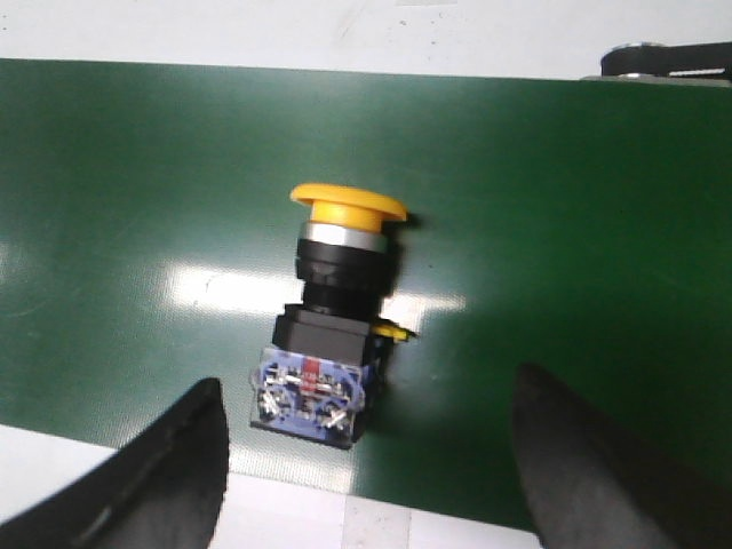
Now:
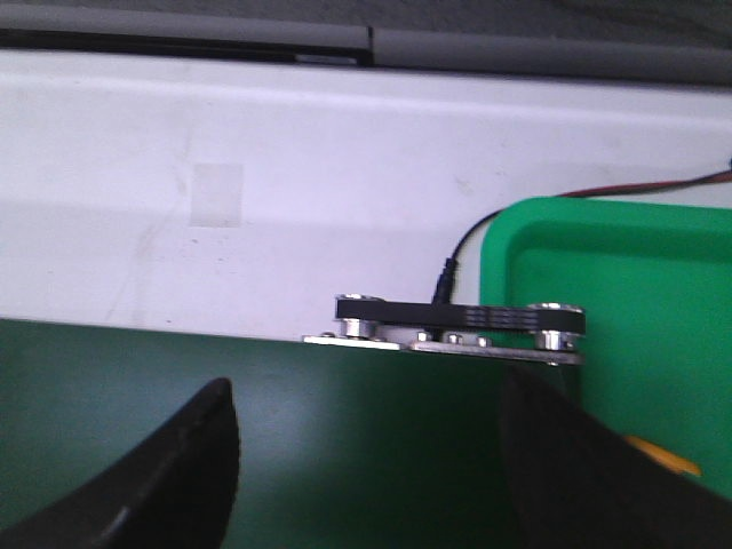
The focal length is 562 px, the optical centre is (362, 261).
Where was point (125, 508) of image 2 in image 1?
on the gripper
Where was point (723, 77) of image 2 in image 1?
out of view
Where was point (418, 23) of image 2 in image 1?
out of view
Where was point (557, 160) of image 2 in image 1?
out of view
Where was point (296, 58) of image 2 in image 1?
out of view
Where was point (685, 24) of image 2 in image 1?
out of view
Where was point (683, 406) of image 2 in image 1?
out of view
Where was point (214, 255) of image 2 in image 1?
[426, 38]
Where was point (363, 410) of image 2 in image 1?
[670, 160]
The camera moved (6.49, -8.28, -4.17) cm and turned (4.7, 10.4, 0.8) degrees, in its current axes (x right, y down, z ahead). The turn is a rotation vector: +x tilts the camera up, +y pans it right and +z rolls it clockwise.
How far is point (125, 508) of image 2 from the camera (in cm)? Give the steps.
Match in image 1: it moves with the camera, so can't triangulate
Depth by eye ~ 7.0 cm
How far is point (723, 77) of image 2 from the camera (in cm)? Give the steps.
Match in image 1: out of view, so can't triangulate
Depth by eye ~ 34.2 cm
